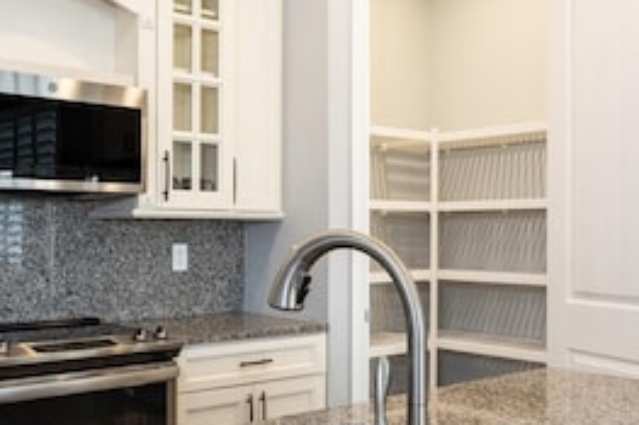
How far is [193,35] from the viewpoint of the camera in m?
3.08

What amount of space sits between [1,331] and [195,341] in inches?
25.8

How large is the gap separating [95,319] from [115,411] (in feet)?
2.26

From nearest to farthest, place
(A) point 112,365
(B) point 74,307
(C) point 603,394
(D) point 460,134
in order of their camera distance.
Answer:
(C) point 603,394, (A) point 112,365, (B) point 74,307, (D) point 460,134

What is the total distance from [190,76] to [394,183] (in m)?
1.34

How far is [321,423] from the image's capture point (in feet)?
4.40

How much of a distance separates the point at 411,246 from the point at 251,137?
116 centimetres

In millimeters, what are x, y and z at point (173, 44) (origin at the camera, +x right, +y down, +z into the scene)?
(-538, -613, 3040)

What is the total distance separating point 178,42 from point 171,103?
0.26 m

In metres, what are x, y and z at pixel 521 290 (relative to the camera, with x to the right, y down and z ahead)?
(0.93, 0.36, 3.86)

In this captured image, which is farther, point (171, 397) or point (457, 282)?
point (457, 282)

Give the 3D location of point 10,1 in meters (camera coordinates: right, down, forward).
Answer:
(-1.05, -0.72, 2.80)

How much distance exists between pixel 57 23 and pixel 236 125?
755 millimetres

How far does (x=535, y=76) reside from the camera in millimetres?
3949

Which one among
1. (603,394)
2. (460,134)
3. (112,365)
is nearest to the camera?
(603,394)

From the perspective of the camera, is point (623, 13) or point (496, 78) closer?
point (623, 13)

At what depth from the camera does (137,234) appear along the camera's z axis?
321cm

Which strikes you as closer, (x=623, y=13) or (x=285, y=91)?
(x=623, y=13)

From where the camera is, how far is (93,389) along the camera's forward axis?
2389 millimetres

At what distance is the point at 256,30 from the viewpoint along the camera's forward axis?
3328 millimetres

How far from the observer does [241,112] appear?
10.7 ft

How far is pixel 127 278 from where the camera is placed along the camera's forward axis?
318 cm

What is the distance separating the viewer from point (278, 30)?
3392mm
